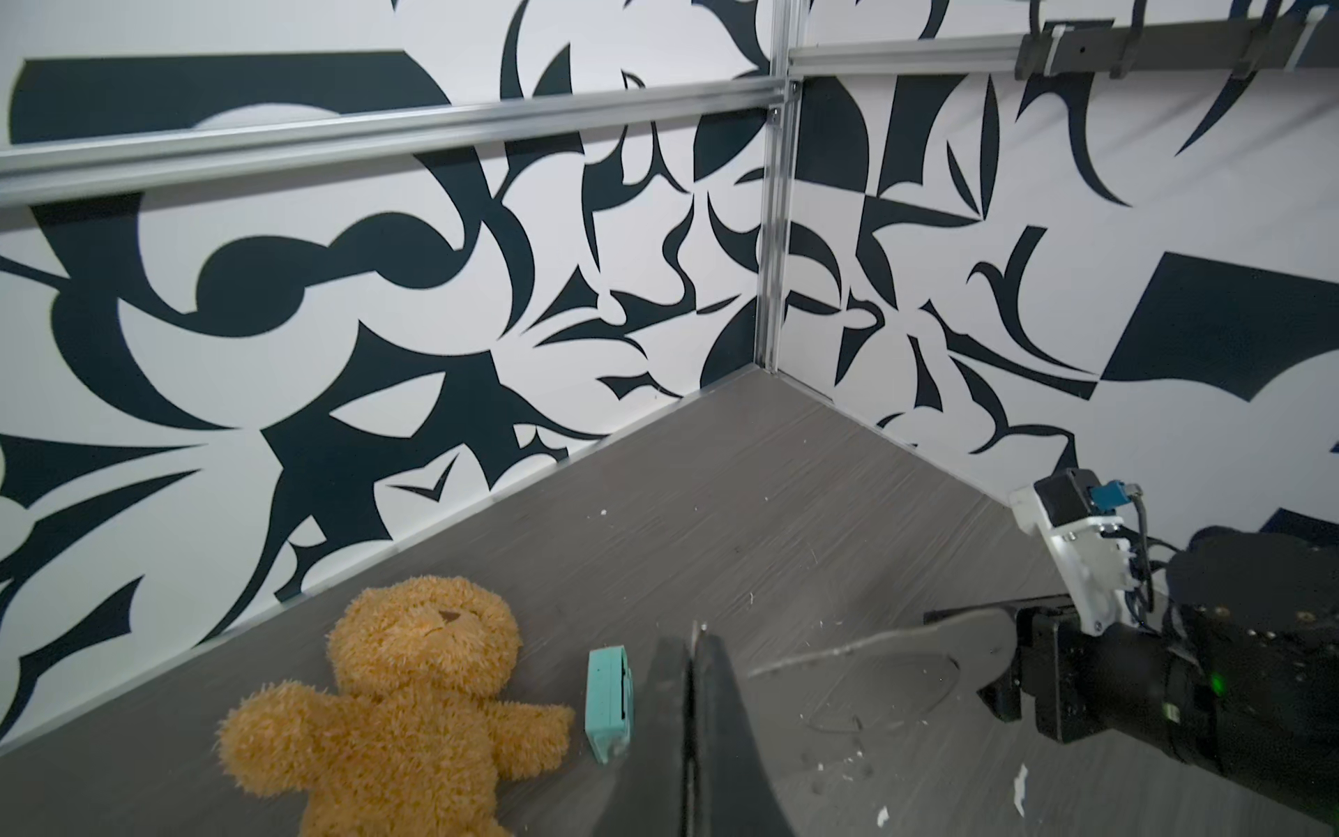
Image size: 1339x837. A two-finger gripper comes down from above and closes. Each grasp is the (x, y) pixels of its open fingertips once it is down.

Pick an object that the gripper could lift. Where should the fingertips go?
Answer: [[580, 710], [640, 702]]

